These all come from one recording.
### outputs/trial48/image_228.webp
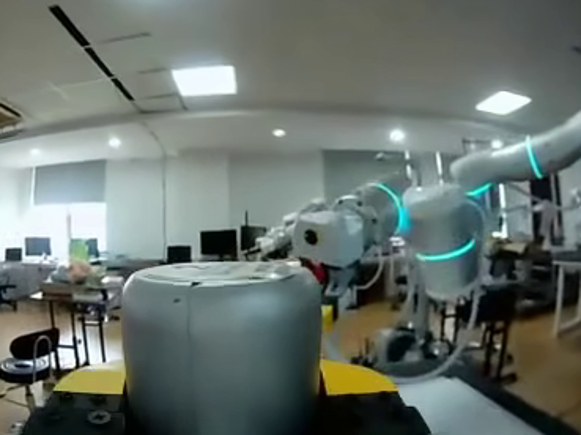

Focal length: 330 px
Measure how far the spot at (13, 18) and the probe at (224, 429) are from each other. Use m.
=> 2.66
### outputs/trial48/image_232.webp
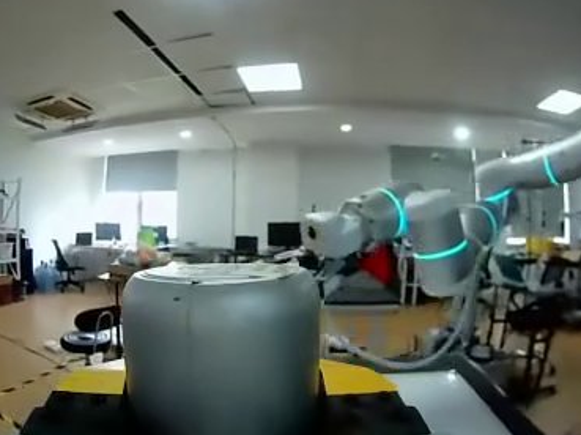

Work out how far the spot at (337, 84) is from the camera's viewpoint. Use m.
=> 3.42
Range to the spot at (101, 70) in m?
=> 2.65
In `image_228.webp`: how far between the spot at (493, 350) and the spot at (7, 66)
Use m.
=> 4.77
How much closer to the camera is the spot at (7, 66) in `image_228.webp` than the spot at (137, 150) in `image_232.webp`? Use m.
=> 3.10
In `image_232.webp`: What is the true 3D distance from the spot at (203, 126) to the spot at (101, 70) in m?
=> 1.83
